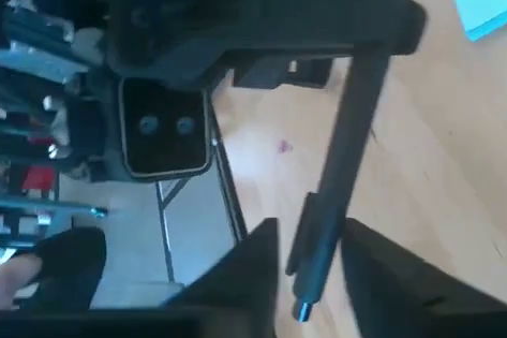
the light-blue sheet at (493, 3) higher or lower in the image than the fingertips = higher
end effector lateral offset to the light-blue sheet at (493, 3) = 16.2 centimetres to the right
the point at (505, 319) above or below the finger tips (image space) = below
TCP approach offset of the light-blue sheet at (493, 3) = 22.2 centimetres
